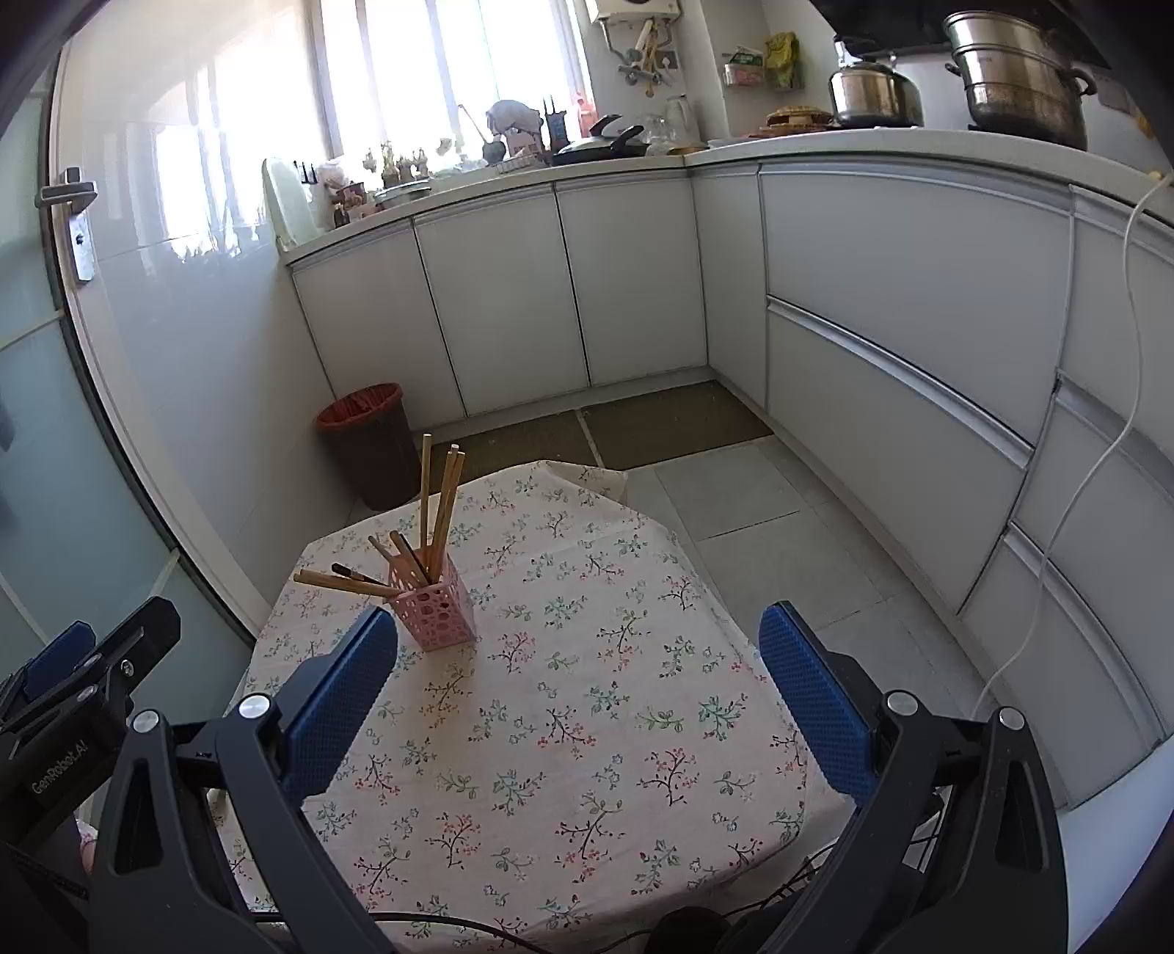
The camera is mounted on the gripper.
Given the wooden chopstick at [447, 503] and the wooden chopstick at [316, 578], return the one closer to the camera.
The wooden chopstick at [316, 578]
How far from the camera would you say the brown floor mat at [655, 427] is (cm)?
Around 131.4 centimeters
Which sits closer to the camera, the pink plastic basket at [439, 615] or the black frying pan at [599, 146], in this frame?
The pink plastic basket
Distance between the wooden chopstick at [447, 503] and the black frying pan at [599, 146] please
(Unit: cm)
Around 125.2 centimeters
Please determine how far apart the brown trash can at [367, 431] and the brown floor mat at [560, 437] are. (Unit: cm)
Around 57.1 centimeters
